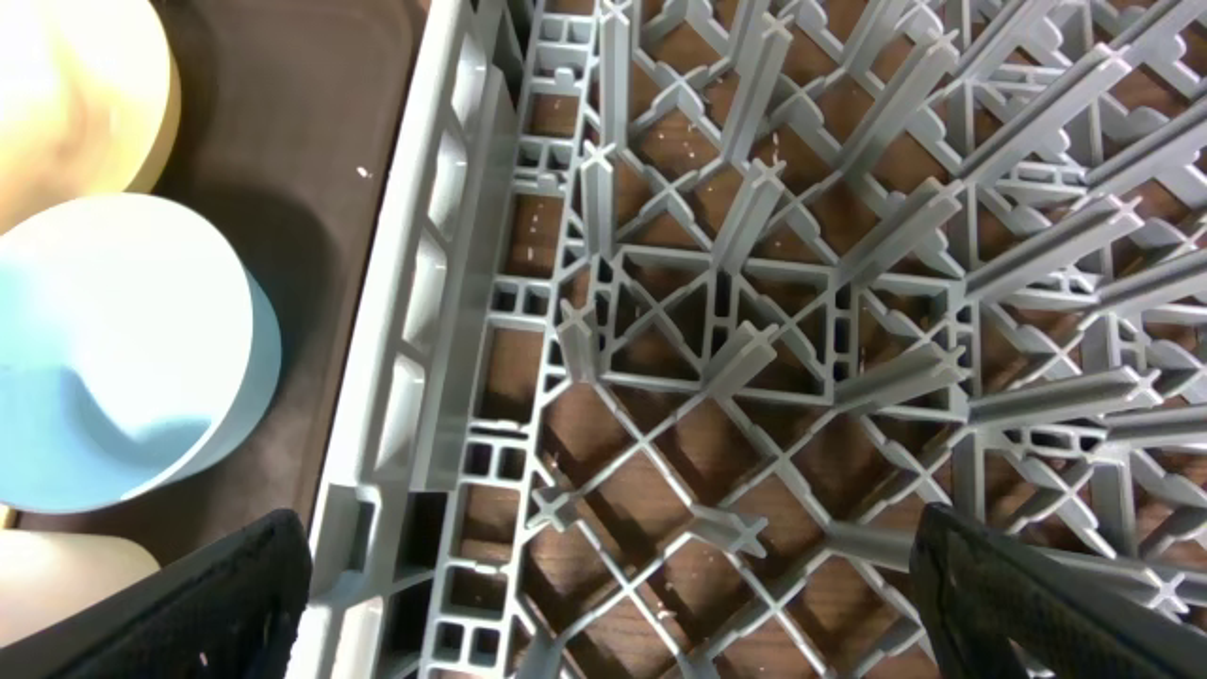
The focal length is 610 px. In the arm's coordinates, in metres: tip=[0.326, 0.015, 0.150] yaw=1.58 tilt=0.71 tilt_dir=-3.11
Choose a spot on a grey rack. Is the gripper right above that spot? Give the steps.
Grey rack: at (755, 283)
Where the gripper would land: (608, 532)
Gap right in the image ≈ 0.064 m
Gap up in the image ≈ 0.103 m
Image right, in the arm's axes = (cos(yaw), sin(yaw)) = (cos(1.58), sin(1.58)) = (-0.009, 1.000)
Image up, in the arm's axes = (-sin(yaw), cos(yaw)) = (-1.000, -0.009)
Move = gap right · image right + gap up · image up = 0.064 · (-0.009, 1.000) + 0.103 · (-1.000, -0.009) = (-0.104, 0.063) m
Goal = tip + move = (0.326, 0.015) + (-0.104, 0.063) = (0.222, 0.078) m
Distance to move = √((-0.104)² + 0.063²) = 0.122 m
Lined up (within 0.02 m)? 0.122 ≥ 0.02, so no
